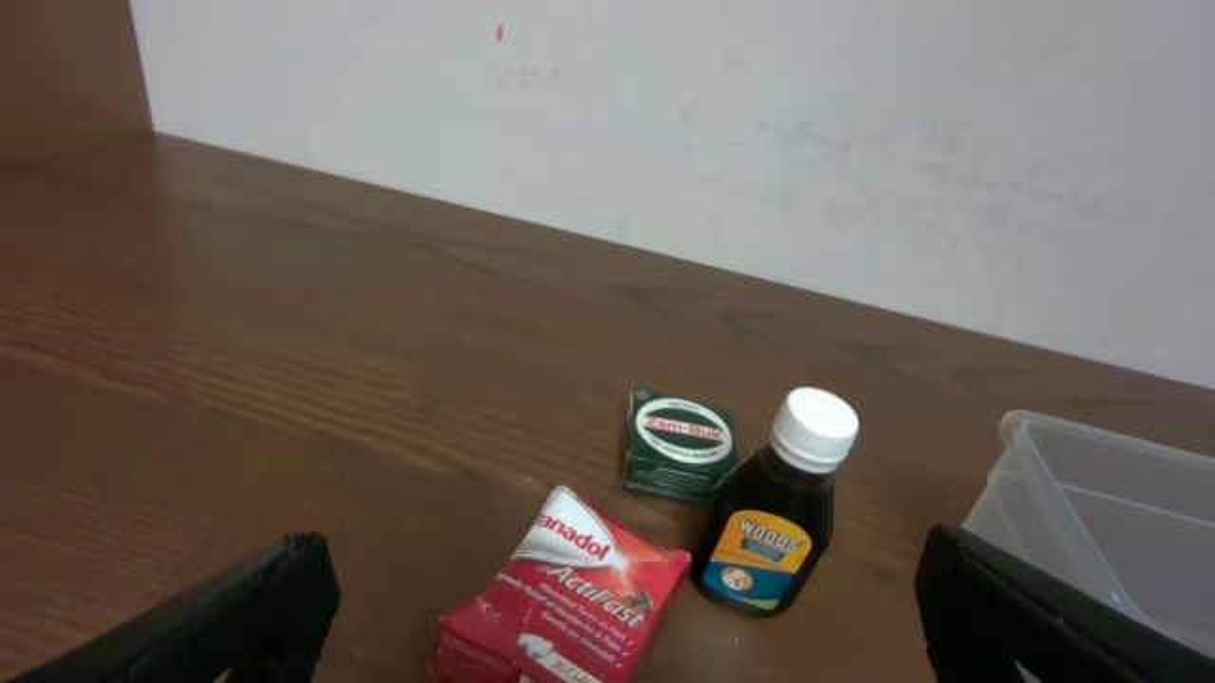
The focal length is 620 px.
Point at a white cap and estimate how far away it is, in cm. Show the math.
Position in the image: (817, 429)
Edges: (796, 467), (833, 392)
Size in the image = √((833 − 796)² + (467 − 392)²) = 84 px
True size ≈ 3.4 cm
Depth = focal length × true size ÷ size in the image = 620 × 3.4 ÷ 84 = 25.1 cm
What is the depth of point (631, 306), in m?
0.52
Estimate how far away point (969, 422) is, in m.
0.47
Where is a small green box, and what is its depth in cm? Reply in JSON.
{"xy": [682, 443], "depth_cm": 33.9}
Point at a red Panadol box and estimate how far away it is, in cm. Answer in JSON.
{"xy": [566, 589], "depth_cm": 23.5}
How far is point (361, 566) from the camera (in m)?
0.27
